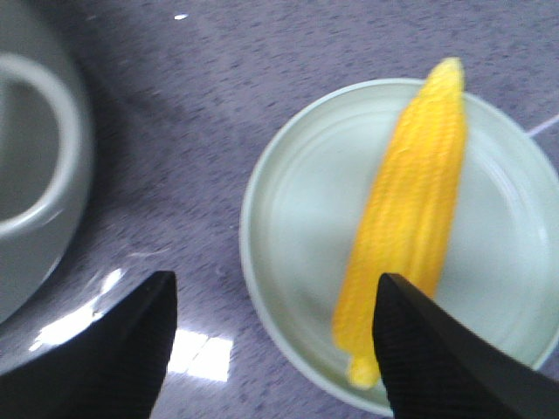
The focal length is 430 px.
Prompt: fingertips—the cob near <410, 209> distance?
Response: Around 132 mm

